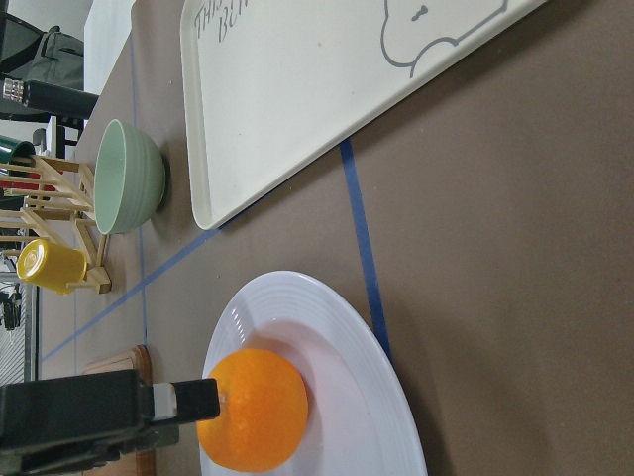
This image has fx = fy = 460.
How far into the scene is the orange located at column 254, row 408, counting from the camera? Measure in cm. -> About 26.5 cm from the camera.
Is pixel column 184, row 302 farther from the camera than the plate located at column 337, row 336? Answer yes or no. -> yes
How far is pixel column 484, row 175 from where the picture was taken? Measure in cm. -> 21.7 cm or so.
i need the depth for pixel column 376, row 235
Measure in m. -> Somewhere near 0.270 m.
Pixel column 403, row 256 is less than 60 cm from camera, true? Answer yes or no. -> yes
